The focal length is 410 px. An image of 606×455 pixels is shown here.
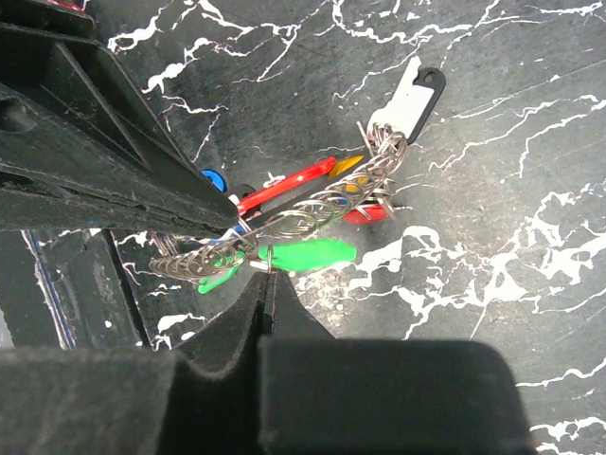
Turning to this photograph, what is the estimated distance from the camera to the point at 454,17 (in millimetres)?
230

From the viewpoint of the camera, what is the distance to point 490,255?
23.8 cm

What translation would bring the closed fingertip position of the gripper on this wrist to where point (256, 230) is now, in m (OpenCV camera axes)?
(-0.006, -0.018, 0.016)

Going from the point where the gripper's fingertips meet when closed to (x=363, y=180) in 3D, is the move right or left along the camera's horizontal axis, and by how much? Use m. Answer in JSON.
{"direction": "right", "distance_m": 0.039}

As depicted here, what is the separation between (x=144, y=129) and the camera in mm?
147

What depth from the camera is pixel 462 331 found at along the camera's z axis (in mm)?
245

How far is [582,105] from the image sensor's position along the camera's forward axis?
220 millimetres

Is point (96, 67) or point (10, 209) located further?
point (96, 67)

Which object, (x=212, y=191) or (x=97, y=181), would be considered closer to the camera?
(x=97, y=181)

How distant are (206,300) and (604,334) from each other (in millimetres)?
240

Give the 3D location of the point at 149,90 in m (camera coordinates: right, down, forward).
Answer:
(-0.106, -0.094, 0.278)

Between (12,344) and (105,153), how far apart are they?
313mm

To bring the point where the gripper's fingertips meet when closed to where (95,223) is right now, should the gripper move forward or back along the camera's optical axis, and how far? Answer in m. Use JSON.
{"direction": "back", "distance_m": 0.026}

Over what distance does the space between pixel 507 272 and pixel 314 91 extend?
0.155m

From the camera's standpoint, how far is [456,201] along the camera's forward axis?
0.784ft

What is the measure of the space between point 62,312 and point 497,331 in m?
0.313

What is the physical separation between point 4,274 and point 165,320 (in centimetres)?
15.1

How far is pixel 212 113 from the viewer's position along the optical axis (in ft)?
0.881

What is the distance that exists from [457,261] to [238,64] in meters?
0.182

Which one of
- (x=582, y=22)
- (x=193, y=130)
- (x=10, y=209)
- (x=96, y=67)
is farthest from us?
(x=193, y=130)

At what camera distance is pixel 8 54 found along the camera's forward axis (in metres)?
0.109

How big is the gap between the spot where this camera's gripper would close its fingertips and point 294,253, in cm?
2.0

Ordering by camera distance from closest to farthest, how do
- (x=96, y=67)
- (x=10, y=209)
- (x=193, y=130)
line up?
(x=10, y=209), (x=96, y=67), (x=193, y=130)

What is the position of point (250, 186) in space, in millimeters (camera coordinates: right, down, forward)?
(-34, -27, 267)

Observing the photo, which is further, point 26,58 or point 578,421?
point 578,421

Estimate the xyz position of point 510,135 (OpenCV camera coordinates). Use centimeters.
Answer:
(11.4, -5.1, 22.9)

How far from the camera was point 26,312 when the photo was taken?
32.3cm
